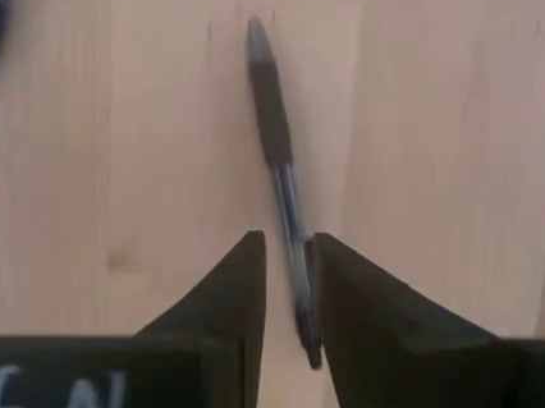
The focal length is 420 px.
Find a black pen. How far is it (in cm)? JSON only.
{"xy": [273, 123], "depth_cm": 15.6}
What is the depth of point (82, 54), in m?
0.154
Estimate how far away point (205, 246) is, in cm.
16.7
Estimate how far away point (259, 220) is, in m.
0.167
